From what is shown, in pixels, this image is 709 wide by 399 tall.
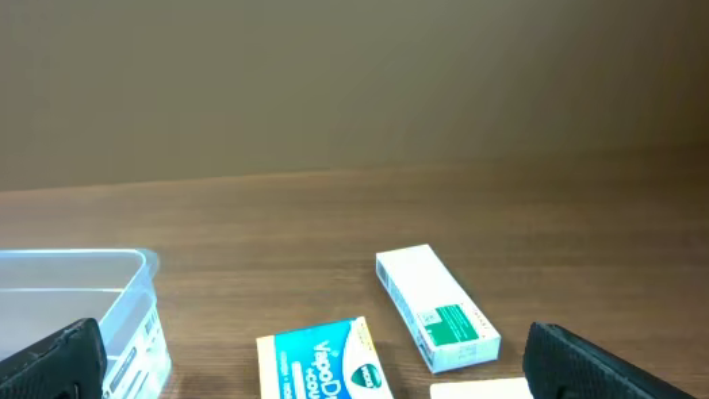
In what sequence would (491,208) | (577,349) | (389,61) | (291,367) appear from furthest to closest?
(389,61) → (491,208) → (291,367) → (577,349)

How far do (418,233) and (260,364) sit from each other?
23.8 cm

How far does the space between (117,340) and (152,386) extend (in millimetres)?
65

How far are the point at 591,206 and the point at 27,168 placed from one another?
0.767 m

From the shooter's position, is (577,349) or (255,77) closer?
(577,349)

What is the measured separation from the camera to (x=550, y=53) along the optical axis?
57.1 centimetres

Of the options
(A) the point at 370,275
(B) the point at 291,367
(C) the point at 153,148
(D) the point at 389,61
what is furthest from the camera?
(C) the point at 153,148

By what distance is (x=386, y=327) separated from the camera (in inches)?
14.11

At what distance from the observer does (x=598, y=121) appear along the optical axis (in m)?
0.618

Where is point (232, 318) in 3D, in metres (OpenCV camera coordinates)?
(-0.106, 0.102, 0.374)

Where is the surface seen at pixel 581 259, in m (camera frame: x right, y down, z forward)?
(0.211, 0.055, 0.425)

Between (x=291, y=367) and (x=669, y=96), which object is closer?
(x=291, y=367)

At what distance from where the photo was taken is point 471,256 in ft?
1.434

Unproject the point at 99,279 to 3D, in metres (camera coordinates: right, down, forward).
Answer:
(-0.179, 0.056, 0.298)

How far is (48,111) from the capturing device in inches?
22.89

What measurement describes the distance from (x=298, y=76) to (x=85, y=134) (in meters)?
0.320

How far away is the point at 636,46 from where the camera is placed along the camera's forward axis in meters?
0.570

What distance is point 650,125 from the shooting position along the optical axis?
2.046 ft

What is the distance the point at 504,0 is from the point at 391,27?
5.47 inches

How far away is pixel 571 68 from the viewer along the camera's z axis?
1.905 ft

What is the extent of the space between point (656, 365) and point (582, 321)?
0.053 metres

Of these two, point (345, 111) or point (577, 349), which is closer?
point (577, 349)

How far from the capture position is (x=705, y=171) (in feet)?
1.883
